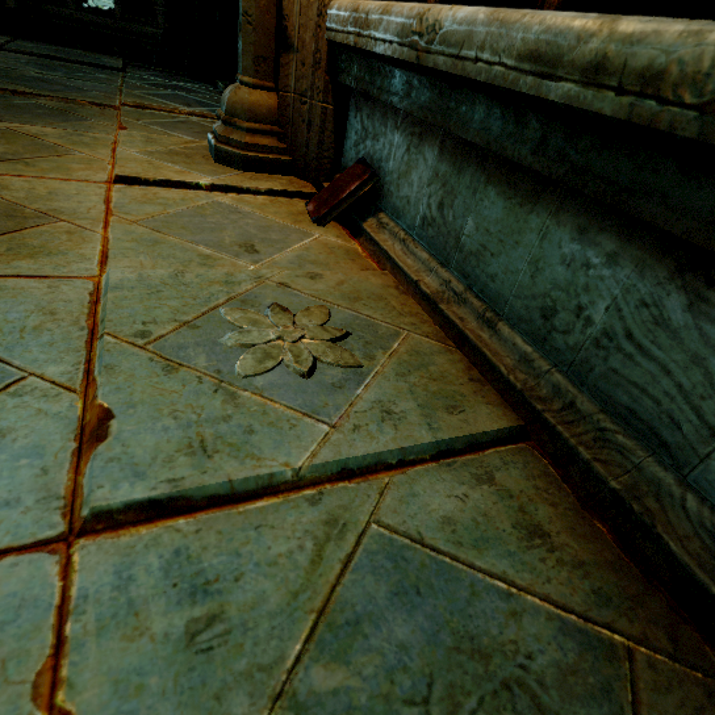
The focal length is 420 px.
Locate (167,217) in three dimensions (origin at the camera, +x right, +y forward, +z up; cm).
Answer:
(-78, 180, 57)

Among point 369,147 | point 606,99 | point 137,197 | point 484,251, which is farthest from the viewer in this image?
point 369,147

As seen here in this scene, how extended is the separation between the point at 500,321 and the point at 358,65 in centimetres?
141

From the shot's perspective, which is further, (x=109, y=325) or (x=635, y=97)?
(x=109, y=325)

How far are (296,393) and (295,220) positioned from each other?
4.27 ft

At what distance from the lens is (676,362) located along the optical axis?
2.83ft

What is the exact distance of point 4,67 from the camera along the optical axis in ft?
11.9

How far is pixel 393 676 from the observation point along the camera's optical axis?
1.94 feet

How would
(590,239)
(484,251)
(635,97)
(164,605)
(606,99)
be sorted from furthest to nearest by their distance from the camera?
(484,251)
(590,239)
(606,99)
(635,97)
(164,605)

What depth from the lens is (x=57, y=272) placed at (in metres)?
1.31

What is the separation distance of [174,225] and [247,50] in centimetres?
117

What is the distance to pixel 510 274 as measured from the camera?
1.29 meters

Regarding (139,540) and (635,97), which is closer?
(139,540)

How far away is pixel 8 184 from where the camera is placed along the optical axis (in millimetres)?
1772

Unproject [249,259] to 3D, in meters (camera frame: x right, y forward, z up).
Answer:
(-0.40, 1.62, 0.36)

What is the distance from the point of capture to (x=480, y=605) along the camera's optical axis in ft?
2.28

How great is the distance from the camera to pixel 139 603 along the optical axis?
62 centimetres

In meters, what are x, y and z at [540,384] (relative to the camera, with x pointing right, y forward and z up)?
(0.51, 1.15, -0.08)

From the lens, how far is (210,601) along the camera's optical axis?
636 millimetres

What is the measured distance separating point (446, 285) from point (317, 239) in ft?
2.21

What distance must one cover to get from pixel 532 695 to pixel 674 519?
495mm

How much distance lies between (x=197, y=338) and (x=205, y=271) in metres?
0.38

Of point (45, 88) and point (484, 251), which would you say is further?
point (45, 88)
